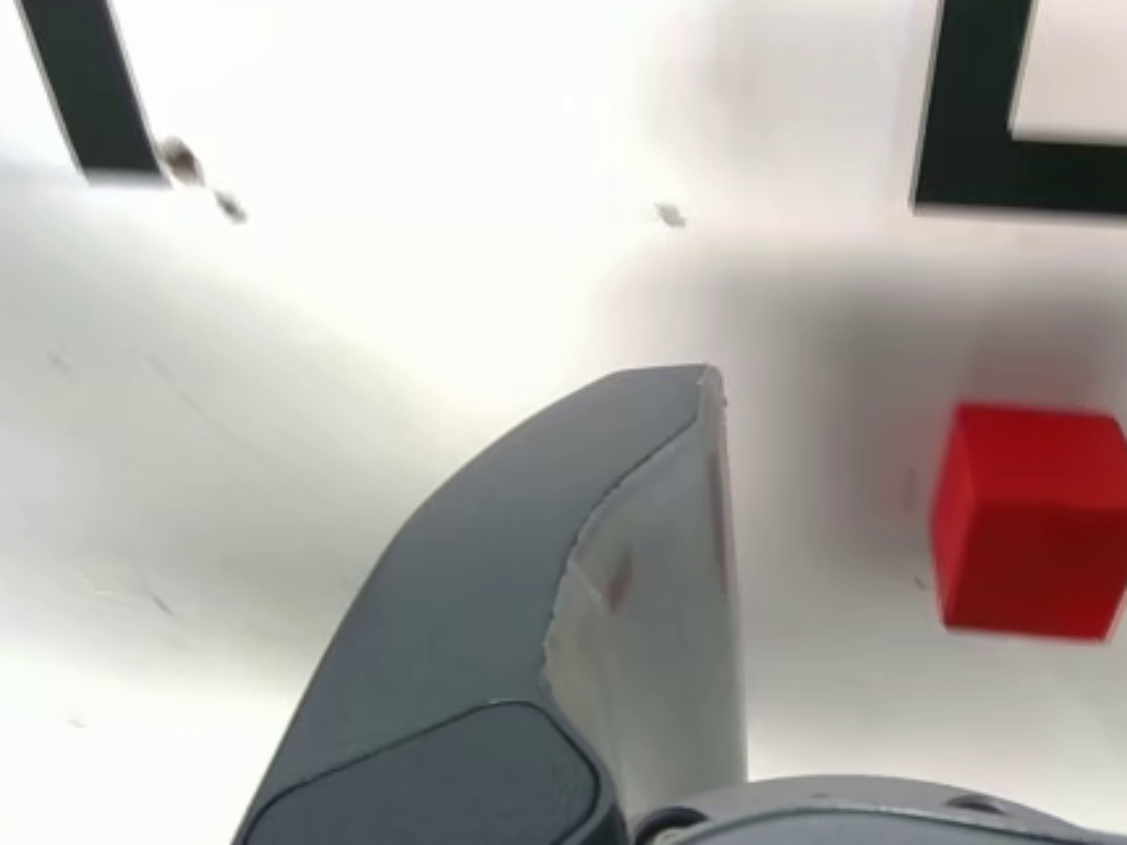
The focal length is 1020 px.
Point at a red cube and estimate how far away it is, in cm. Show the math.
Position in the image: (1044, 500)
Opposite edges: (1031, 635), (1052, 411)
Size in pixels = √((1052 - 1031)² + (635 - 411)²) = 225 px
True size ≈ 5.3 cm
Depth = focal length × true size / size in pixels = 1020 × 5.3 / 225 = 24.0 cm
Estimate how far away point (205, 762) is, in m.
0.357
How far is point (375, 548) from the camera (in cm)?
29.1
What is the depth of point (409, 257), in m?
0.238
